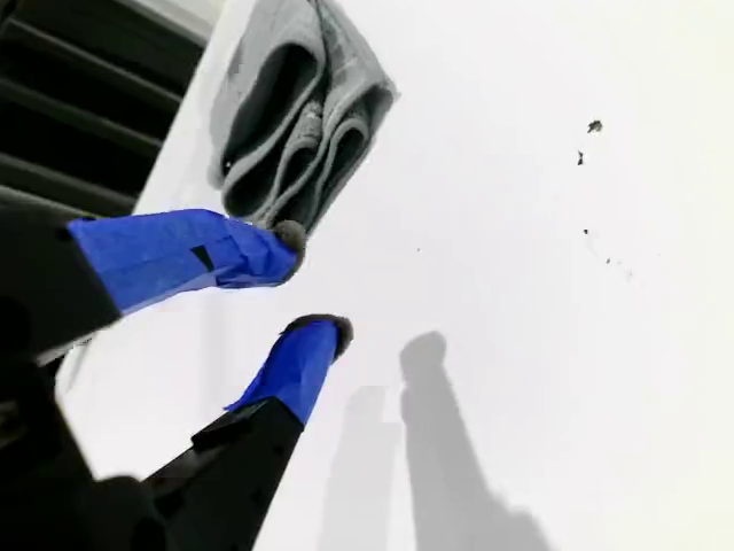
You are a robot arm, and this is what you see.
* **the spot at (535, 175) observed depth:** 12.7cm.
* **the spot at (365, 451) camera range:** 15.4cm.
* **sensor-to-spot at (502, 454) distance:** 11.7cm.
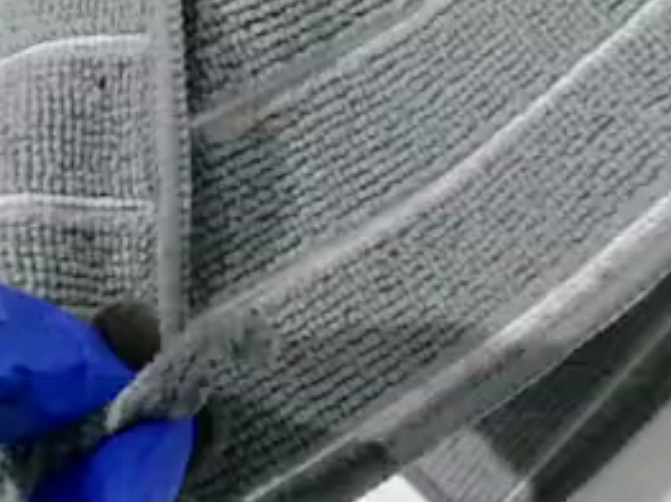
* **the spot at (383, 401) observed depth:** 13.9cm.
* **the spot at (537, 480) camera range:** 20.3cm.
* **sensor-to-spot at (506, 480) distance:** 20.6cm.
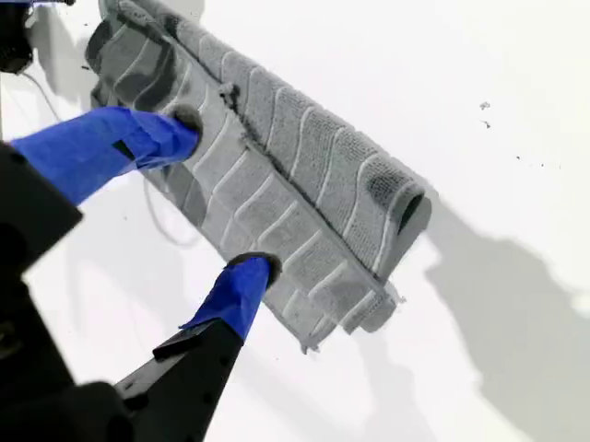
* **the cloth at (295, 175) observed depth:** 23.7cm.
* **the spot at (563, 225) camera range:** 17.4cm.
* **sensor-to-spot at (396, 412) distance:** 23.2cm.
